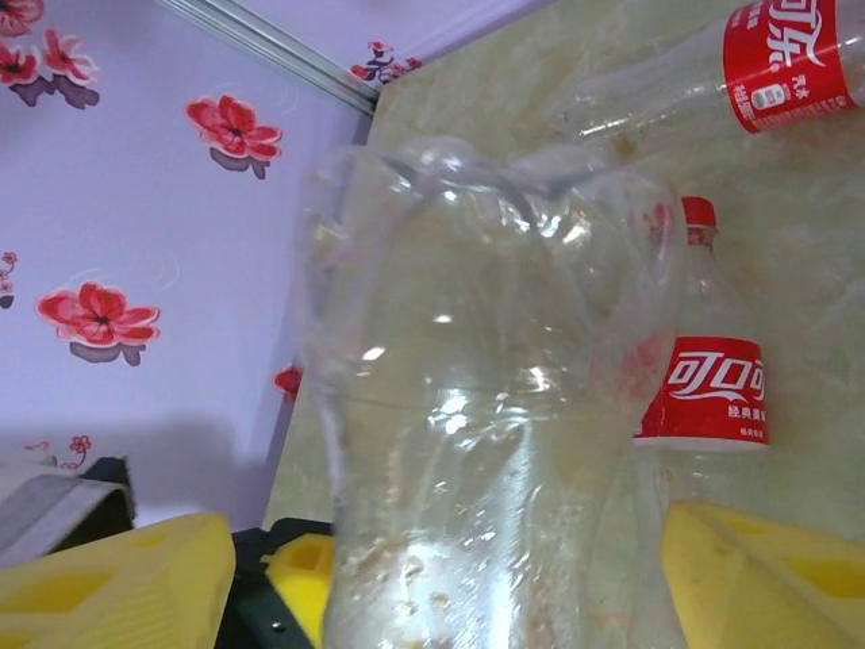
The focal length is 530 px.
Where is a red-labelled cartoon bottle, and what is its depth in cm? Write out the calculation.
Location: (700, 440)
Opposite edges: (643, 421), (767, 426)
Size in the image = √((767 - 643)² + (426 - 421)²) = 124 px
Physical size ≈ 5.1 cm
Depth = focal length · physical size / size in the image = 530 · 5.1 / 124 = 21.8 cm
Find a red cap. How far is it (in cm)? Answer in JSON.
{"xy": [698, 208], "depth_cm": 27.0}
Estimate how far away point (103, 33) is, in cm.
56.2
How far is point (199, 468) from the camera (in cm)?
66.7
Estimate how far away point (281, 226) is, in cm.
70.0
